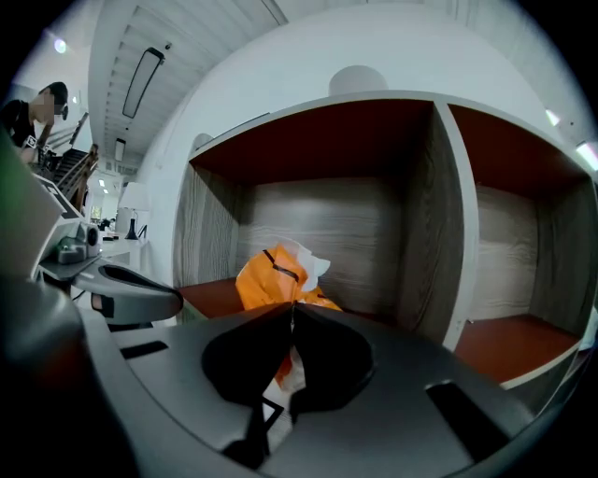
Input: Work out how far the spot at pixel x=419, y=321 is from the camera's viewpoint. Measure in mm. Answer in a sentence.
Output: The camera sees the spot at pixel x=419, y=321 at a depth of 83 millimeters.
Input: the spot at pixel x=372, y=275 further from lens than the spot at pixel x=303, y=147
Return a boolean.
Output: true
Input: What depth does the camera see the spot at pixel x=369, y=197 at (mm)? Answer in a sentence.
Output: The spot at pixel x=369, y=197 is at a depth of 192 millimeters.
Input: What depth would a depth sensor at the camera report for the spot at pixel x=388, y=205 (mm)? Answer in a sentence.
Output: Looking through the camera, the spot at pixel x=388, y=205 is about 180 millimeters away.
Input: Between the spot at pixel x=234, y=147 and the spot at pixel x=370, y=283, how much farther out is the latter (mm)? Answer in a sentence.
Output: Subtracting the depth of the spot at pixel x=234, y=147 from that of the spot at pixel x=370, y=283 gives 32 millimeters.
